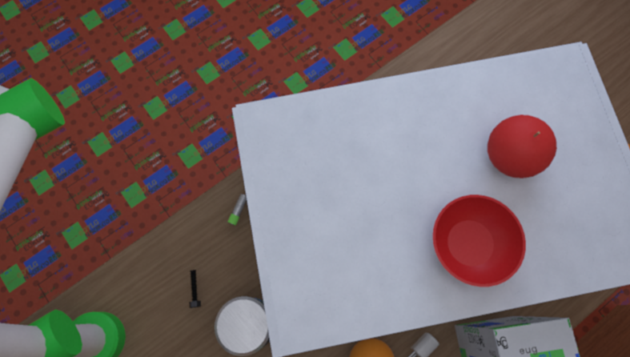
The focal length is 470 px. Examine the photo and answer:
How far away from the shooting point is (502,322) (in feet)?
2.08

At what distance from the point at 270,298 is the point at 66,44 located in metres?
1.75

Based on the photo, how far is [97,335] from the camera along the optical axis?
2.109ft

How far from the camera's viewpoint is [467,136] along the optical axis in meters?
0.57

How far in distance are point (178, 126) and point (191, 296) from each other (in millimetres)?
1151

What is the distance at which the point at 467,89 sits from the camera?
1.924ft

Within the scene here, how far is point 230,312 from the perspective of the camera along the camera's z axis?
0.60 m

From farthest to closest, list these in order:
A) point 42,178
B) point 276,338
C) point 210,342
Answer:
point 42,178, point 210,342, point 276,338

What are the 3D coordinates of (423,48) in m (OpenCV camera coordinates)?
(0.195, -0.233, 0.835)

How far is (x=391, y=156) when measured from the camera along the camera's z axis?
562mm

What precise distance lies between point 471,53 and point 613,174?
0.36 metres

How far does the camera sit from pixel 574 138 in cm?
56.9

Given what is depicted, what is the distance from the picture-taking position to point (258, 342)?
0.59 metres

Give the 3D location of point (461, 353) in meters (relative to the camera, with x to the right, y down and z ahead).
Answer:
(0.217, 0.259, 0.692)

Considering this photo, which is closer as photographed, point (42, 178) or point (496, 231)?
point (496, 231)

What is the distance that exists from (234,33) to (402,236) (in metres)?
1.53

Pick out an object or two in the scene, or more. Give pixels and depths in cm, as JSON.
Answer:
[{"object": "bolt", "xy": [194, 290], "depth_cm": 70.9}, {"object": "can", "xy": [242, 326], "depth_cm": 60.1}, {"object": "bowl", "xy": [479, 240], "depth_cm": 53.1}, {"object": "battery", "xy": [238, 210], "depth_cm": 74.0}]

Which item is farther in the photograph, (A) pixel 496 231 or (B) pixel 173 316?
(B) pixel 173 316
